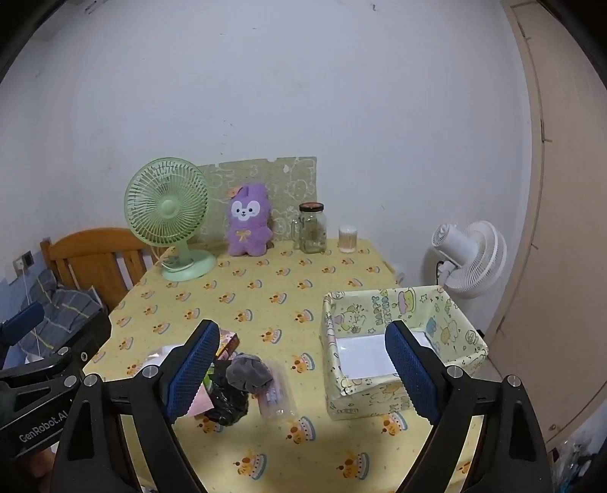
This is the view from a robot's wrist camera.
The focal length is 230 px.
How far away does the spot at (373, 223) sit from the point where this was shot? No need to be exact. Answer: About 79 cm.
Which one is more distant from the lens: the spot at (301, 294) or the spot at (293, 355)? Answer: The spot at (301, 294).
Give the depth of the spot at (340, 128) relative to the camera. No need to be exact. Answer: About 65 cm.
